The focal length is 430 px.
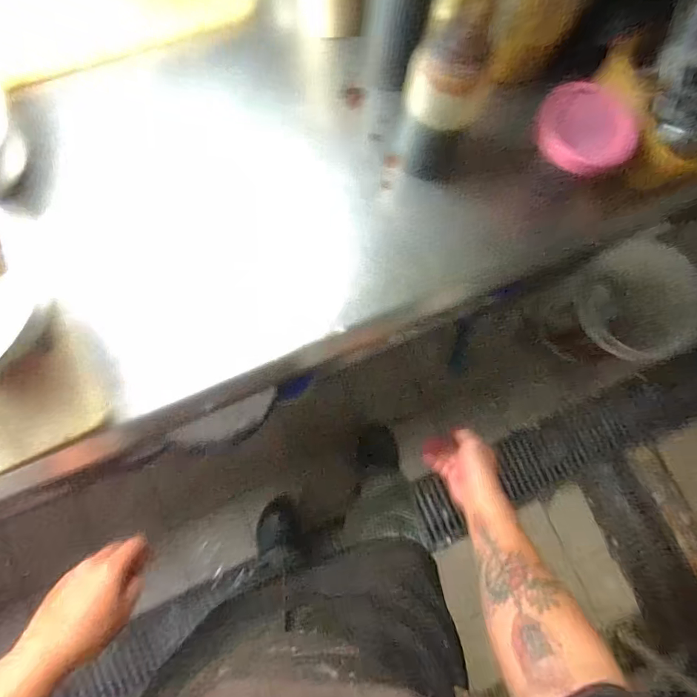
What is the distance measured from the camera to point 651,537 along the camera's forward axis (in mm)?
1324

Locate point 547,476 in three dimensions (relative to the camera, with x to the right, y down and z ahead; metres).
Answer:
(0.632, 0.407, 1.381)

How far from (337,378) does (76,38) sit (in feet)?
3.24

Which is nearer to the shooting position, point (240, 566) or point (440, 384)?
point (240, 566)

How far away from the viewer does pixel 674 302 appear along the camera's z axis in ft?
4.04

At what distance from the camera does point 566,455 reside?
54.85 inches

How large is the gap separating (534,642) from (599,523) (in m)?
1.22

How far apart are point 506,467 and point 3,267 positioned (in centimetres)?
136.5

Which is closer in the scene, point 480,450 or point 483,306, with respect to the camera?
point 480,450

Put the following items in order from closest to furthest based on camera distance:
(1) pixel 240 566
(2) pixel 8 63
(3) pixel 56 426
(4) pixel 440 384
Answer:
(3) pixel 56 426 < (2) pixel 8 63 < (1) pixel 240 566 < (4) pixel 440 384

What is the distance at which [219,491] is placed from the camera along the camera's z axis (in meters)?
1.31

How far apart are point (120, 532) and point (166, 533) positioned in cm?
13.8

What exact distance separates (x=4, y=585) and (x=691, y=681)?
185.3 cm

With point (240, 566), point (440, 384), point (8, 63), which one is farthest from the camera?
point (440, 384)

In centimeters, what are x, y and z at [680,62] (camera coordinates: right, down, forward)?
(33.2, -28.6, 43.5)

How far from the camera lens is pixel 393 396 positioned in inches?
55.77

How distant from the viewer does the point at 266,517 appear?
1.27 metres

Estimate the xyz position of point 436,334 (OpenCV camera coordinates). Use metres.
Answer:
(0.284, -0.044, 1.399)

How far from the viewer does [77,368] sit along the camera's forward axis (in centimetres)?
42.3

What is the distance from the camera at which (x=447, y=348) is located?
1397 millimetres

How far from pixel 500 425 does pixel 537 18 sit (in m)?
1.15

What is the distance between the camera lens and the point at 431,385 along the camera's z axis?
141.1 centimetres

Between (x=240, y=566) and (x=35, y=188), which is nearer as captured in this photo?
(x=35, y=188)
